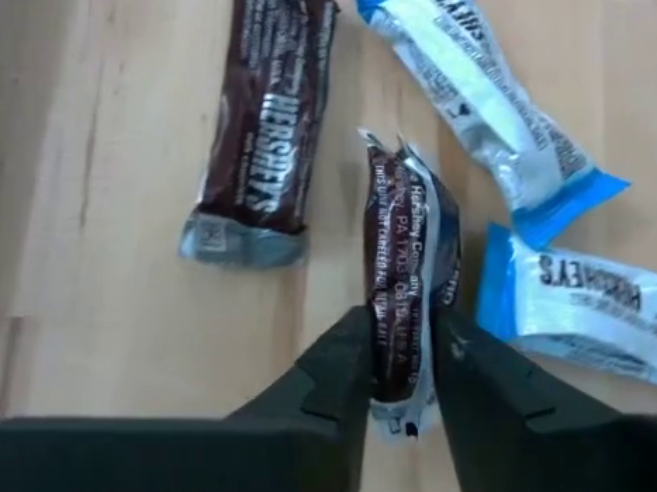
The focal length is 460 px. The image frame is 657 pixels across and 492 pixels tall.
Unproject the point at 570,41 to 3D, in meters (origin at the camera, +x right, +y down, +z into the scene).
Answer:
(0.077, -0.066, 0.140)

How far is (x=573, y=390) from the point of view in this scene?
0.064 metres

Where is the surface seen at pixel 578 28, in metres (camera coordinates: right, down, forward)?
(0.081, -0.070, 0.141)

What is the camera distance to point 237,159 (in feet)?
0.370

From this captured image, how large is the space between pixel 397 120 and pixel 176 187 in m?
0.064

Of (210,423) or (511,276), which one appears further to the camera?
(511,276)

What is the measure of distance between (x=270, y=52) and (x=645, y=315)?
0.385 feet

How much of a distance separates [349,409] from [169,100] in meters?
0.100

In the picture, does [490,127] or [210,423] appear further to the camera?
[490,127]

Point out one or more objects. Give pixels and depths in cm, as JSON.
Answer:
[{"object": "brown bar", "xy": [263, 128], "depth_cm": 11.6}, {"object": "dark-wrapped candy bar", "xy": [401, 269], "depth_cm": 9.4}]

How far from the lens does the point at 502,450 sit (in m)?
0.061

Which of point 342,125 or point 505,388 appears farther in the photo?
point 342,125

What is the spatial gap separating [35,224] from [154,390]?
5.1 centimetres

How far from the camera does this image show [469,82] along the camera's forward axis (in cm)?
11.2

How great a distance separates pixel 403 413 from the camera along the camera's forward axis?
9.3 cm

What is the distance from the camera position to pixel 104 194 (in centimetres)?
12.1

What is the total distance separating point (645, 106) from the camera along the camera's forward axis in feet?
0.451

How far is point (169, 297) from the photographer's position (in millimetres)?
118
